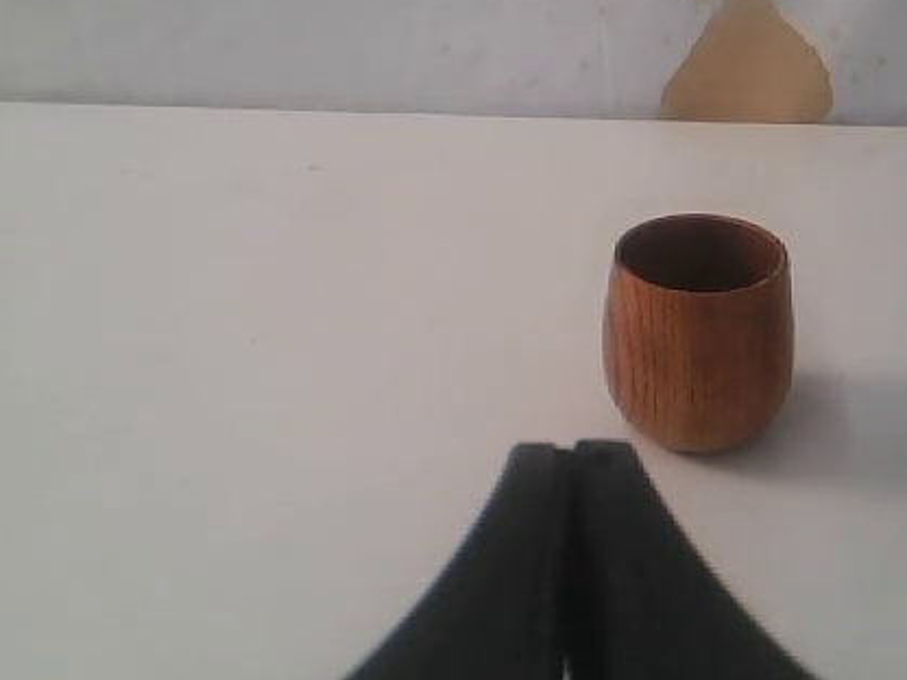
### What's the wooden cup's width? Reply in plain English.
Probably around 2.8 in.

